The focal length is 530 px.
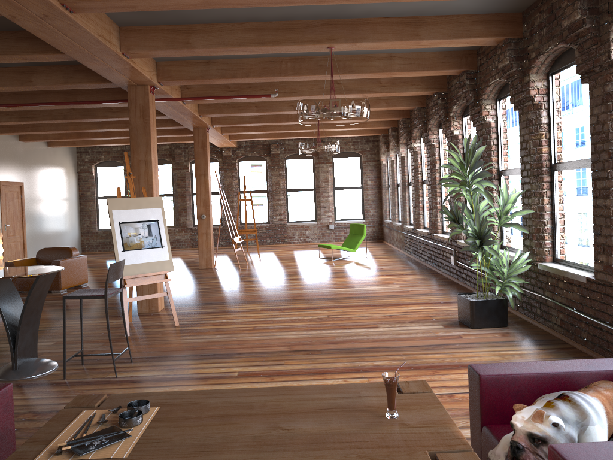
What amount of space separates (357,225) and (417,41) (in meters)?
7.23

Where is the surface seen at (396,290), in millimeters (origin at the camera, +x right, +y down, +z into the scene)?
(1378, 1304, 8109)

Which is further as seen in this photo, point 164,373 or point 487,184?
point 487,184

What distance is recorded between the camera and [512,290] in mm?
5723

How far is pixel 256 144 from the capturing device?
16350 millimetres

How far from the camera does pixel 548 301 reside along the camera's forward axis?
548 centimetres

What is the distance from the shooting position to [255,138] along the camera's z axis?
47.5 ft

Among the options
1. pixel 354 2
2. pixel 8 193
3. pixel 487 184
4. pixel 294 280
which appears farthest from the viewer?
pixel 8 193

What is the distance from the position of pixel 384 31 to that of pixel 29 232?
1116 centimetres

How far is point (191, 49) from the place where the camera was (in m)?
5.70

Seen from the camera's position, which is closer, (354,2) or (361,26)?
(354,2)

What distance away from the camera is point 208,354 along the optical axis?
5.16 m

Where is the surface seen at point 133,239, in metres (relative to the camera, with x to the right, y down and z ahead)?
(-2.06, 0.41, 6.29)

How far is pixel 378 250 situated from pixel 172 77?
8.37 m

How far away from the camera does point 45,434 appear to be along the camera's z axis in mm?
2203

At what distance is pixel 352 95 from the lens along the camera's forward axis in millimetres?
5508

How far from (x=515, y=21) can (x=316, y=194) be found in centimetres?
1110

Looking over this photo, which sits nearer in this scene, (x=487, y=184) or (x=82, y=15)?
(x=82, y=15)

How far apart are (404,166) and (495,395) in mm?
10678

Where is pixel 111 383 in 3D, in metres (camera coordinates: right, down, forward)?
(-1.63, 1.49, 4.43)

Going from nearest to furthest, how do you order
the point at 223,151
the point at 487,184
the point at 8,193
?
1. the point at 487,184
2. the point at 8,193
3. the point at 223,151

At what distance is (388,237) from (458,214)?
9587mm

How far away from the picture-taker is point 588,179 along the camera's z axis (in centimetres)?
493
